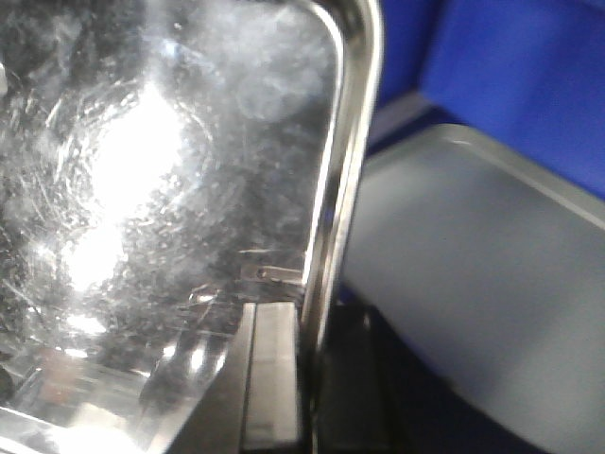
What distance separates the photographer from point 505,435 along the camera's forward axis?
6.4 cm

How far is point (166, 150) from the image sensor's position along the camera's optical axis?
0.411ft

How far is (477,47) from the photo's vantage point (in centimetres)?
44.0

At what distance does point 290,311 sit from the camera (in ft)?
0.340

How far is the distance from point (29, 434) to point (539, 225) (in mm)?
372

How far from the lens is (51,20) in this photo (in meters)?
0.121

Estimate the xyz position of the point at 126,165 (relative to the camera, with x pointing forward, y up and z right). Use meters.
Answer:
(0.128, 0.013, -0.048)

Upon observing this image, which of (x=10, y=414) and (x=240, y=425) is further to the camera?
(x=10, y=414)

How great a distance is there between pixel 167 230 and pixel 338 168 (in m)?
0.051

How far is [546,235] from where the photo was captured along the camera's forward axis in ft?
1.242

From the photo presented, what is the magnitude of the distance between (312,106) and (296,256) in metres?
0.039

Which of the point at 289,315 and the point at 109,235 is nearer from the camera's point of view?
the point at 289,315

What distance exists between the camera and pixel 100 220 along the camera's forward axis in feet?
0.438

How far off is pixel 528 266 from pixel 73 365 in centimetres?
32.5

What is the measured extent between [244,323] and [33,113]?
0.281ft

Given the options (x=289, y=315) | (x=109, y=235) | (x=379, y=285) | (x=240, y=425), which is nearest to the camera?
(x=240, y=425)

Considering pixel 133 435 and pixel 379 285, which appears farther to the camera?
pixel 379 285

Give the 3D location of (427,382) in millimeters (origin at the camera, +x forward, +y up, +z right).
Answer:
(76, -28, 20)

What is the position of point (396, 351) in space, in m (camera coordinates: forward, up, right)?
(0.085, -0.025, 0.017)

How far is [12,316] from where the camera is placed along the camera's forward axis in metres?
0.146

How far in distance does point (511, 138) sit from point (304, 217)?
0.376 meters

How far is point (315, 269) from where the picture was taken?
12.1 centimetres

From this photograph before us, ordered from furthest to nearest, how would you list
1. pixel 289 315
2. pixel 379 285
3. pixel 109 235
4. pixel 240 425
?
pixel 379 285 → pixel 109 235 → pixel 289 315 → pixel 240 425
